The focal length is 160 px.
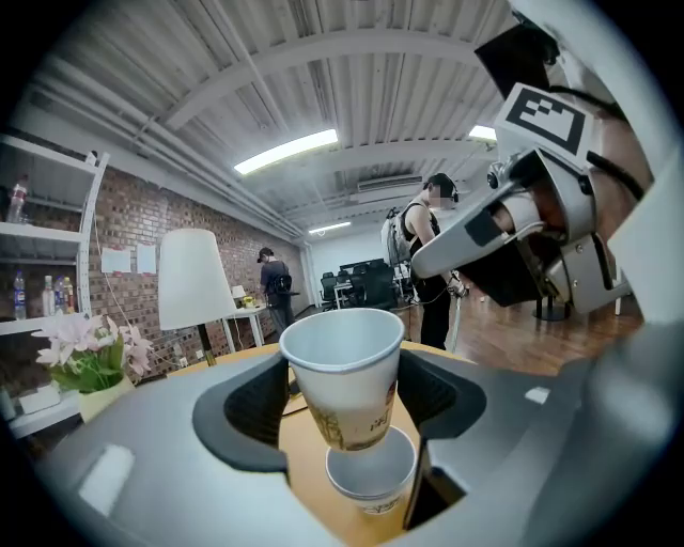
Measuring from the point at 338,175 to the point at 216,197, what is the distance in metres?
2.247

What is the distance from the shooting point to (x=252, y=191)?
2412 mm

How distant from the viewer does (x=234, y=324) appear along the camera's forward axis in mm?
2081

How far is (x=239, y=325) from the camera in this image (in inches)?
87.43

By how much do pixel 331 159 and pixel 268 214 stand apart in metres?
1.809

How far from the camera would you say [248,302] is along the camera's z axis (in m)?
2.316

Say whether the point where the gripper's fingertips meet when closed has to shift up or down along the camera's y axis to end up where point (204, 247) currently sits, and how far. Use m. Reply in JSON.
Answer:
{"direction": "up", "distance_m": 0.102}

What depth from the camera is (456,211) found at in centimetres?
423.7

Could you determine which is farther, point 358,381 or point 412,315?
point 412,315

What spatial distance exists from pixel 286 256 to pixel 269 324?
86.59 inches

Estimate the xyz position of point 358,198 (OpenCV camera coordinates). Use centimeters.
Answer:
(39.6, -166.2, 332.4)

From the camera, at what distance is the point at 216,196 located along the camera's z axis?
2.044 m

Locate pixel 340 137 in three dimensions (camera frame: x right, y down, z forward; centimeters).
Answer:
(-0.1, -199.5, 193.1)

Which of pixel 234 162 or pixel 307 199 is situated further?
pixel 307 199

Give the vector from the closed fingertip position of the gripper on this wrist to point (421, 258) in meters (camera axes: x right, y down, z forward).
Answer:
(0.059, -0.066, 0.015)

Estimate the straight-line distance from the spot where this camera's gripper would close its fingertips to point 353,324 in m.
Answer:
0.020

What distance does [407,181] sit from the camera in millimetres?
2865

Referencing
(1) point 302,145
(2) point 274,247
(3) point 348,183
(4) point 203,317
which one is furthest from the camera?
(2) point 274,247

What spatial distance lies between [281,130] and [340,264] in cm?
417.7

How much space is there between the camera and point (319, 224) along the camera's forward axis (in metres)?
5.048

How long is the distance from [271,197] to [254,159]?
186.2 centimetres

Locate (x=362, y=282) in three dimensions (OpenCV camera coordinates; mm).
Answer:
(400, 159, 2852)

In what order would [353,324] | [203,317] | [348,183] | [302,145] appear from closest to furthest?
[353,324], [203,317], [302,145], [348,183]

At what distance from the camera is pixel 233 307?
11.24 inches

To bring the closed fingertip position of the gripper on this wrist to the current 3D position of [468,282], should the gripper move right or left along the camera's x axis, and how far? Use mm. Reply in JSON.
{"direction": "right", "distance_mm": 107}

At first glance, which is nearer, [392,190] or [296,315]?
[392,190]

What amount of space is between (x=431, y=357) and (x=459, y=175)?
4807 millimetres
